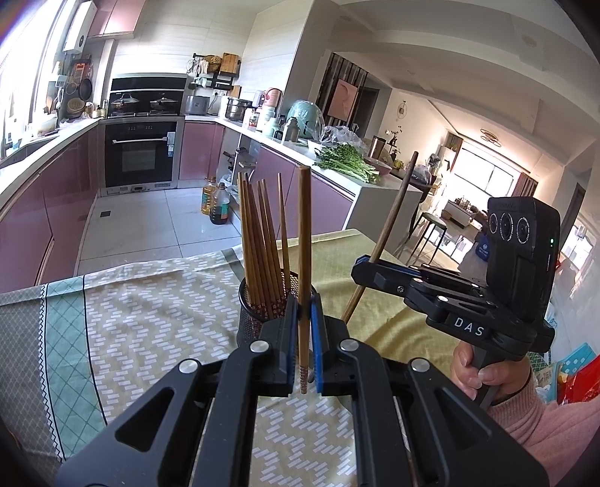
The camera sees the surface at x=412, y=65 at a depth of 2.46 meters.
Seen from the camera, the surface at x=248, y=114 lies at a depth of 1.77 meters.
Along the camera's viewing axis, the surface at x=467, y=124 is 4.10 meters out.
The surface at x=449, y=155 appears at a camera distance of 5.48 meters.
